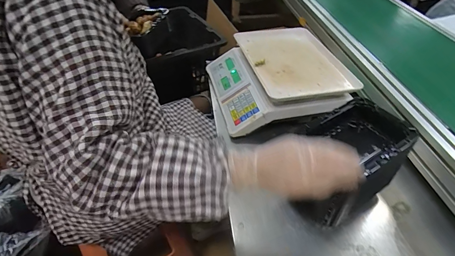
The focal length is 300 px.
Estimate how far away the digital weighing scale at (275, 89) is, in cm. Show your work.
Edges: (225, 123), (363, 84)
Actual size ~ 36.9 cm
Apparent size = sqrt((363 - 225)**2 + (123 - 84)**2) = 143 px
Distance = focal length * actual size / apparent size = 300 * 36.9 / 143 = 77.4 cm
